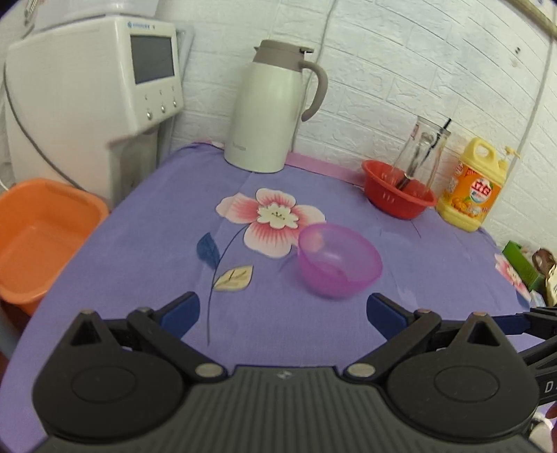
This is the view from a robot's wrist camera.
A string stretched from the spot at pixel <321, 353> to the spot at pixel <181, 121> would measure 23 in.
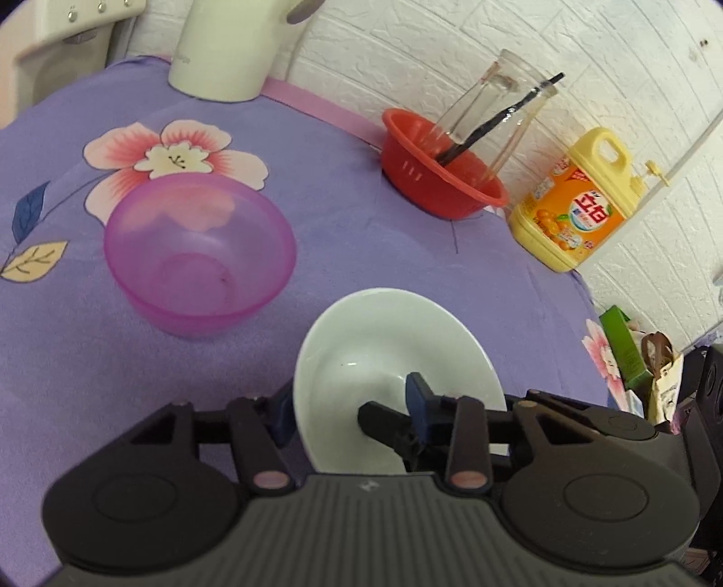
A string stretched from the spot at pixel <458, 411> to the spot at pixel <87, 306> would measure 7 in.
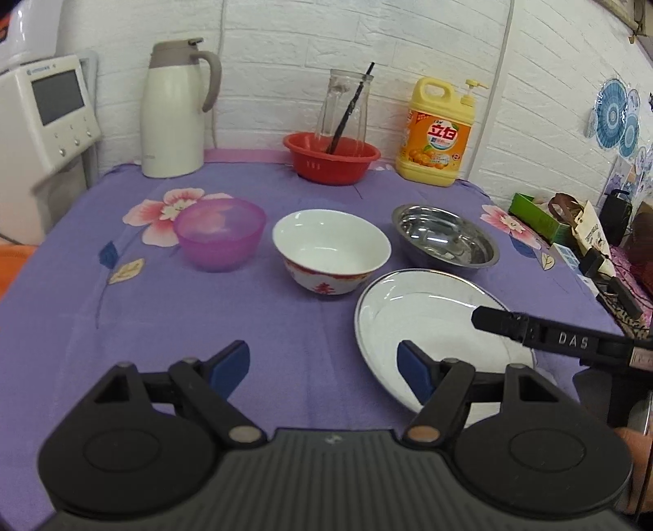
A string stretched from the spot at pixel <261, 70> to the spot at pixel <449, 204> would measure 19 in.
